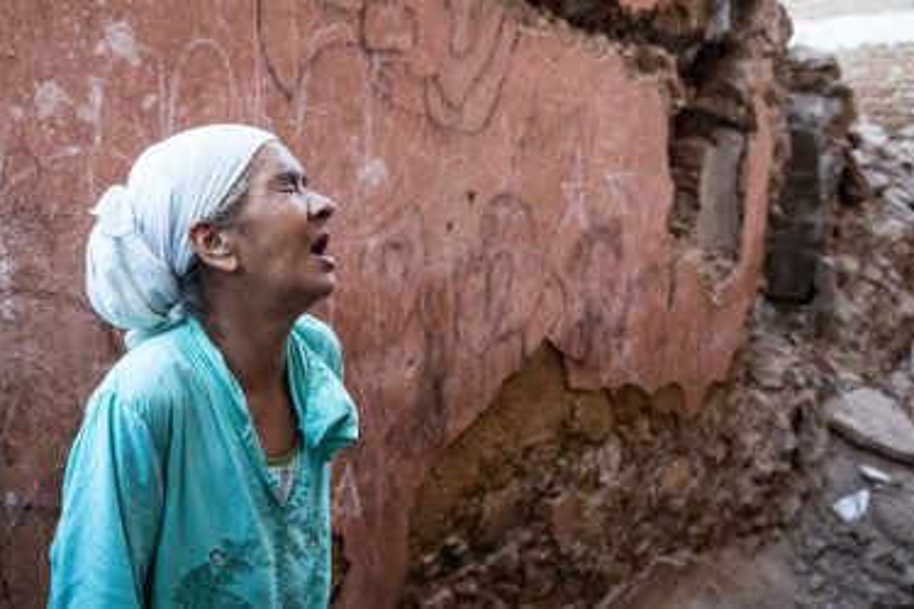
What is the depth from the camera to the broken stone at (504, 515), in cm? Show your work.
Edge pixels: (509, 482), (494, 542)
True size across the line of sight ≈ 21.3 cm
Size in the image = √((509 - 494)² + (542 - 482)²) = 62 px
Focal length ≈ 870 px
Depth = focal length × true size / size in the image = 870 × 21.3 / 62 = 298.9 cm
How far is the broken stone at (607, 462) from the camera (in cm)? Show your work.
Edge pixels: (610, 436), (610, 482)
True size across the line of sight ≈ 19.0 cm
Size in the image = 482 - 436 = 46 px
Depth = focal length × true size / size in the image = 870 × 19.0 / 46 = 359.3 cm
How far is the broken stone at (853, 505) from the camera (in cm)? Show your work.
Edge pixels: (834, 512), (869, 489)
True size across the line of sight ≈ 22.6 cm
Size in the image = √((869 - 834)² + (512 - 489)²) = 42 px
Depth = focal length × true size / size in the image = 870 × 22.6 / 42 = 468.1 cm
